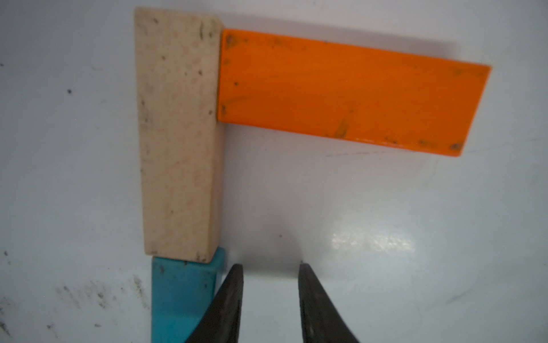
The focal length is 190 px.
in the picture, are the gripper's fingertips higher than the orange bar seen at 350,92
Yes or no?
no
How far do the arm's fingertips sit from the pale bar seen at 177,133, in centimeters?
7.5
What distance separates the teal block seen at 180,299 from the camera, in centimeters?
8.8
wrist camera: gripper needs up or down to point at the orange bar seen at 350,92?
up
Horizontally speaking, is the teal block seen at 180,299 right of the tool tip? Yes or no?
no
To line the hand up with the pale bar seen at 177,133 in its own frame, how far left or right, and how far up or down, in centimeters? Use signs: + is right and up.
[-3.5, 6.6]
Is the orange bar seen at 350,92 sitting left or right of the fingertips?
right
